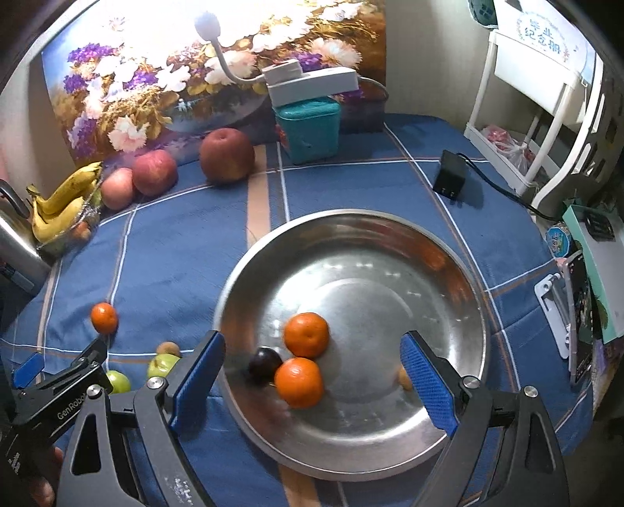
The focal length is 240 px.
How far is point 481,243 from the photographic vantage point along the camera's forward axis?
24.2cm

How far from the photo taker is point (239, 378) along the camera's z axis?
0.553 ft

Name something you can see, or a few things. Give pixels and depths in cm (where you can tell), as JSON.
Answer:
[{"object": "phone stand", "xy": [562, 307]}, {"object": "steel plate", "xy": [448, 273], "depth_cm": 20.2}, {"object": "teal box", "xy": [309, 129], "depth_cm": 27.0}, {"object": "small brown fruit", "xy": [403, 377]}, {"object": "black adapter", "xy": [450, 176], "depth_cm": 25.3}, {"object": "dark plum", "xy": [265, 364], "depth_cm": 17.4}]

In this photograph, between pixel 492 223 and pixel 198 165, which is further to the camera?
pixel 198 165

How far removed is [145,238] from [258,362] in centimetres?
23.5

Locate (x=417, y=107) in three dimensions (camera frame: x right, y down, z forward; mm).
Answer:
(230, -348, 396)

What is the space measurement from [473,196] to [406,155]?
0.123 m

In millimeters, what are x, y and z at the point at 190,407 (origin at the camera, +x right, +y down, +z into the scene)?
(-43, 50, 67)

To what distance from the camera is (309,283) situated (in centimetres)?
22.8

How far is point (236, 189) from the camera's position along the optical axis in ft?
0.964

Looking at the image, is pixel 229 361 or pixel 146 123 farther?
pixel 146 123

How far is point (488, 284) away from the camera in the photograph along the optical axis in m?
0.215

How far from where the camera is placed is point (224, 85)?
0.859 feet

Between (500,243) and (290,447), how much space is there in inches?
12.84

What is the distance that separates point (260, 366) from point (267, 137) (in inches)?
13.30

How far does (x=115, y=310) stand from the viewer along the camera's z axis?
0.210 meters

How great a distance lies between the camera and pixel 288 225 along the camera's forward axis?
0.221 m

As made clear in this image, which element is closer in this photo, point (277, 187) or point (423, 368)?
point (423, 368)
